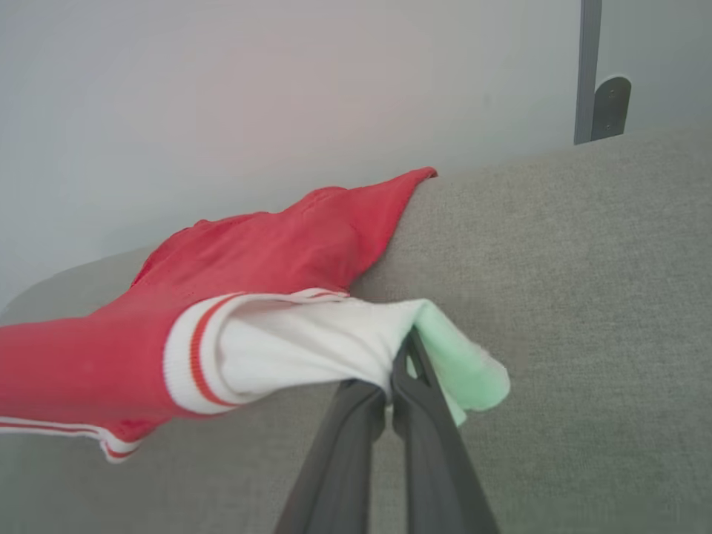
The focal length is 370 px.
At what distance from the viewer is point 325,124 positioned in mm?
473

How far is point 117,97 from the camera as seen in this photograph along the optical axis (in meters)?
0.473

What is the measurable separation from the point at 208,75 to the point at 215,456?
40.3cm

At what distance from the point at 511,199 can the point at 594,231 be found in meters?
0.064

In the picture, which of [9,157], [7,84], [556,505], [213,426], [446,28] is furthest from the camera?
[9,157]

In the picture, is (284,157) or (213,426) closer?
(213,426)

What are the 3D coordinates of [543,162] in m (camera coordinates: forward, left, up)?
(0.280, -0.148, 0.083)

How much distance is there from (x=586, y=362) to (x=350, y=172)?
413 mm

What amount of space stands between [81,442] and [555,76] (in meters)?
0.570

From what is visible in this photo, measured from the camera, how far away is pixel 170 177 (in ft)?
1.883

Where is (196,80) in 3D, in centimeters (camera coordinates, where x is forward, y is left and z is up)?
(44.4, 18.7, 21.9)

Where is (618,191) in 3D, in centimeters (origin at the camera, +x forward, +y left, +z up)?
(23.6, -17.9, 5.1)

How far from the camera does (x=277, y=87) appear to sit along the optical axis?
1.446ft

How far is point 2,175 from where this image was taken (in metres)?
0.604

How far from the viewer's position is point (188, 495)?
0.787 ft

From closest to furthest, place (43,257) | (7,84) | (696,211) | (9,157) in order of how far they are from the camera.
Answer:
(696,211)
(7,84)
(9,157)
(43,257)

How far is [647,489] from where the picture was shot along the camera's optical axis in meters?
0.148

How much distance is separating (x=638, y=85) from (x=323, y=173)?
0.425 metres

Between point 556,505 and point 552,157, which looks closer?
point 556,505

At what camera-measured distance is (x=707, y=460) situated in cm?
14.4

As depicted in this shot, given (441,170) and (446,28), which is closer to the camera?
(446,28)

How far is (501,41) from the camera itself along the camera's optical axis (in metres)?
0.368

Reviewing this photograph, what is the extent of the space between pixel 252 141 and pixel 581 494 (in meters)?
0.502
